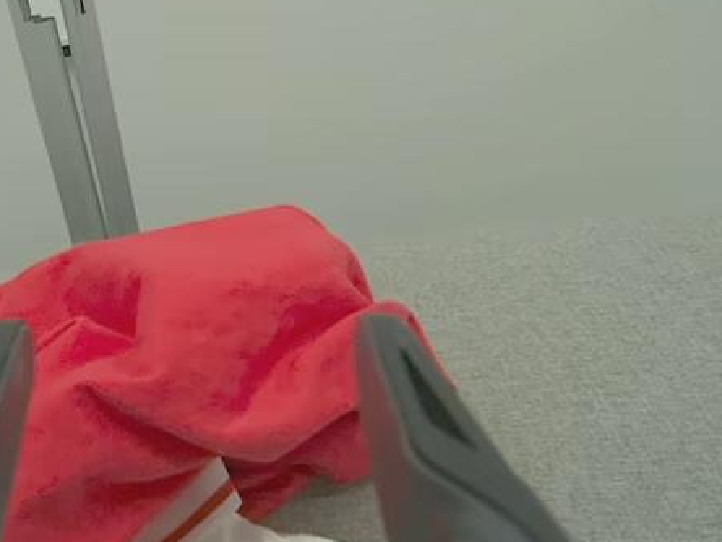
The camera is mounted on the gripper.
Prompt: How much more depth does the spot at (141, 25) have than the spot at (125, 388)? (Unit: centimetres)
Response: 51.2 cm

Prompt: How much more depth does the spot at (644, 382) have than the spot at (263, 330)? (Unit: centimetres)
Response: 12.0 cm

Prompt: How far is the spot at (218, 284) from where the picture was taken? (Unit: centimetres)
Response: 21.3 cm

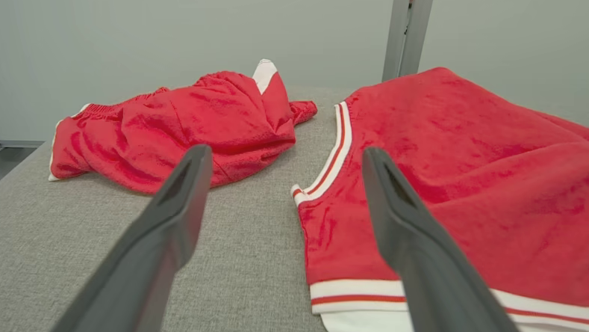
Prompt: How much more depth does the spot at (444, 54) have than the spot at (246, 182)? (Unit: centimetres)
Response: 45.2 cm

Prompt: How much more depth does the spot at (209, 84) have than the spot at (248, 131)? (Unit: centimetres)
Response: 6.2 cm

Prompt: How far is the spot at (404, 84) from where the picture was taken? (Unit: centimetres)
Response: 37.1 cm

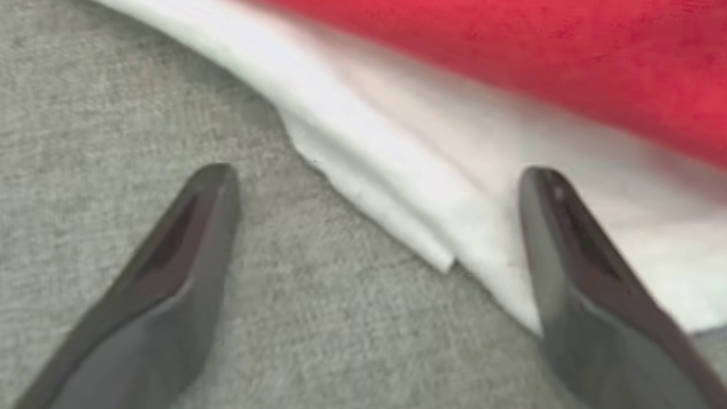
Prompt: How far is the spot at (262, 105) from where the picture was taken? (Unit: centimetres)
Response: 10.8 cm

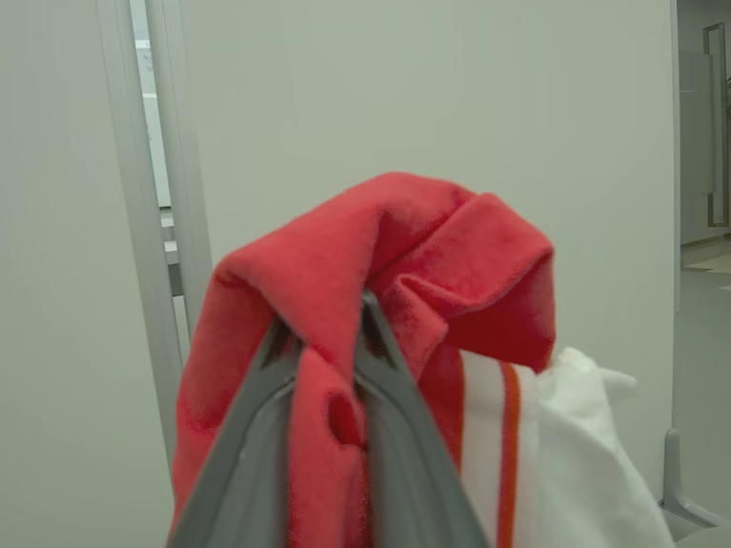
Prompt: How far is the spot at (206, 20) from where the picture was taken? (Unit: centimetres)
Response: 50.3 cm

